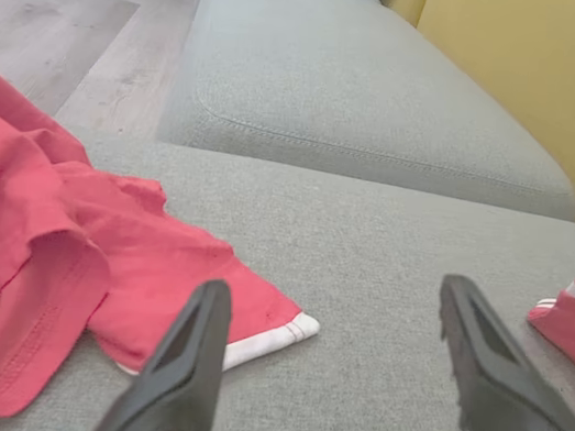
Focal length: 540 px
> Identify whichever of the surface at 148,394 and the surface at 107,264 lies farther from the camera.
The surface at 107,264.
> From this vantage point, how far off is the surface at 416,241 in centimetres?
37.2 cm.
> Please tell me the depth of the surface at 44,375 as seen from the camera. (in centimetres)
20.9 cm.
> Hey, which is nearer the camera, the surface at 398,317 or the surface at 216,9?
The surface at 398,317.
> Estimate how far from the lens the surface at 79,273 is. (in centimetres)
23.0 cm.
> Give me the direct distance from the surface at 416,241 to the surface at 107,264. (in centimetres)
21.7 cm.
